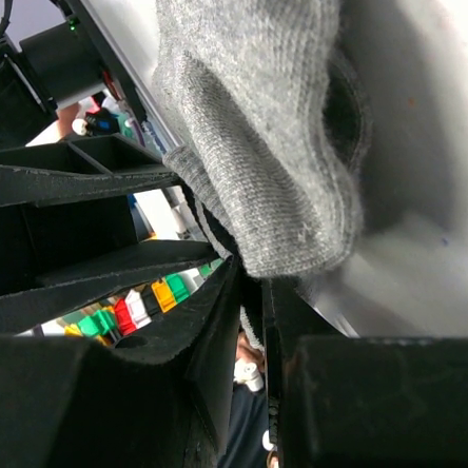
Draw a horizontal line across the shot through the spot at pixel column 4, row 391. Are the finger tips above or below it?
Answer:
Above
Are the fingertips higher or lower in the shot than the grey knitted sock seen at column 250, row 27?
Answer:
Lower
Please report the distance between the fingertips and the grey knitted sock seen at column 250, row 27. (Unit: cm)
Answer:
About 9.5 centimetres
